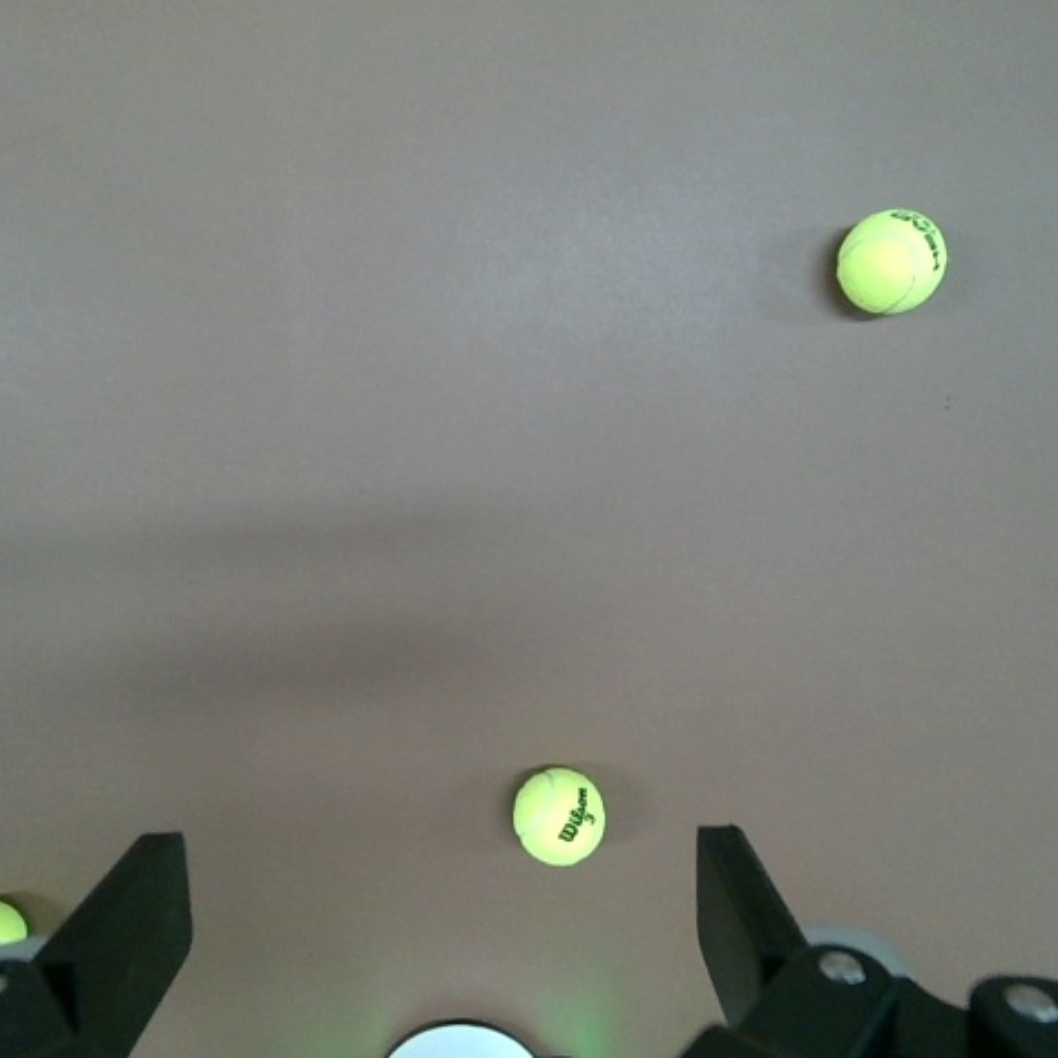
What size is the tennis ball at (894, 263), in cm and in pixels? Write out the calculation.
Actual size: about 6.5 cm
Edges: (856, 225), (927, 297)
Size in pixels = sqrt((927 - 856)^2 + (297 - 225)^2) = 101 px
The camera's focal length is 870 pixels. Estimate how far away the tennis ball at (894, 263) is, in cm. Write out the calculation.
Distance = focal length * actual size / size in pixels = 870 * 6.5 / 101 = 56.0 cm
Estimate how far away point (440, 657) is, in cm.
65.9
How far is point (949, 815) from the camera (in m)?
0.681
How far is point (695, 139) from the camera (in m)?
0.591
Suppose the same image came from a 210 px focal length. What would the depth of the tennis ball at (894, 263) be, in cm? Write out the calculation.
Distance = focal length * actual size / size in pixels = 210 * 6.5 / 101 = 13.5 cm
